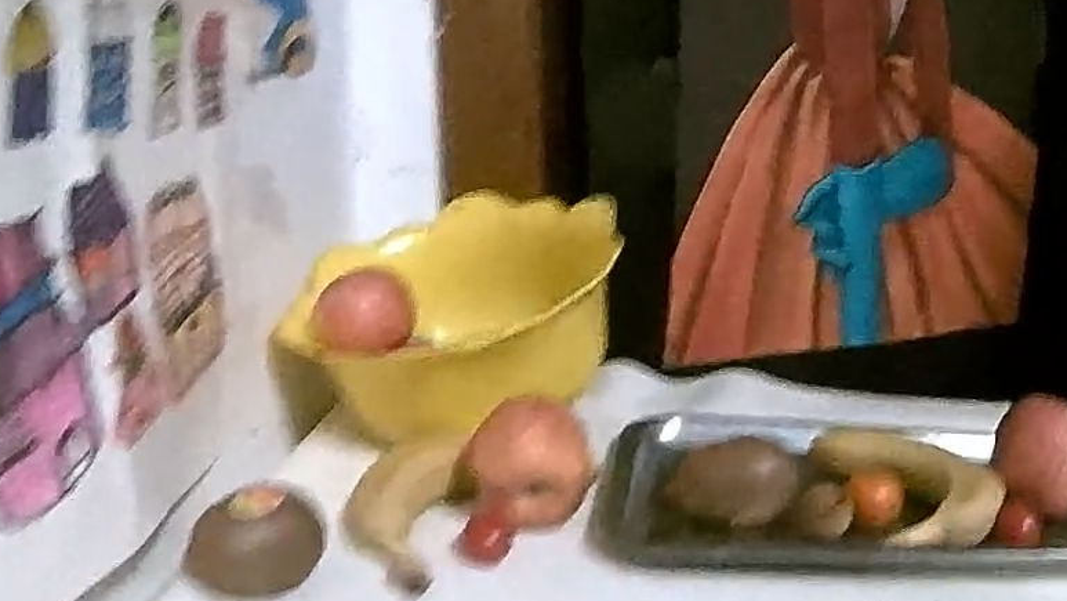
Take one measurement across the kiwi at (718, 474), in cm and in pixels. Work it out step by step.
Real size ≈ 6.3 cm
Edges: (678, 461), (792, 499)
Apparent size = √((792 - 678)² + (499 - 461)²) = 120 px
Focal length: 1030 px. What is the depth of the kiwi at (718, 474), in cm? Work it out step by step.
Distance from the camera = focal length × real size / apparent size = 1030 × 6.3 / 120 = 54.1 cm
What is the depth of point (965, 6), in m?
1.06
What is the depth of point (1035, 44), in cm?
112.6
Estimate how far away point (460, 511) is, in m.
0.55
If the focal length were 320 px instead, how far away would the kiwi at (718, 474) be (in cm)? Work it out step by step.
Distance from the camera = focal length × real size / apparent size = 320 × 6.3 / 120 = 16.8 cm
